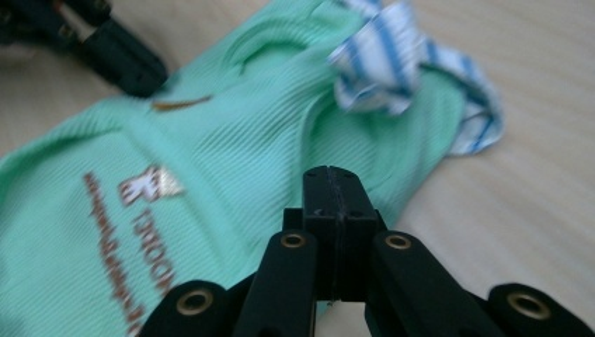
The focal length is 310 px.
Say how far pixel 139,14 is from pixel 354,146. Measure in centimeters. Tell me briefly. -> Straight-line distance, pixel 139,14 to pixel 354,146: 21.0cm.
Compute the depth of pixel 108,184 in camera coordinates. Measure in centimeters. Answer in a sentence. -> The distance from the camera to pixel 108,184 is 16.6cm.
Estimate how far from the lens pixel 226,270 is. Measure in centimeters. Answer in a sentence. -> The depth of pixel 226,270 is 13.0cm.
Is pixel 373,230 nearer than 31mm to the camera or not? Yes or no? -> no
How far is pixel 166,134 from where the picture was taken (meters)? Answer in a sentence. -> Pixel 166,134 is at a depth of 0.170m.
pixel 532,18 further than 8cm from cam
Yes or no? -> yes
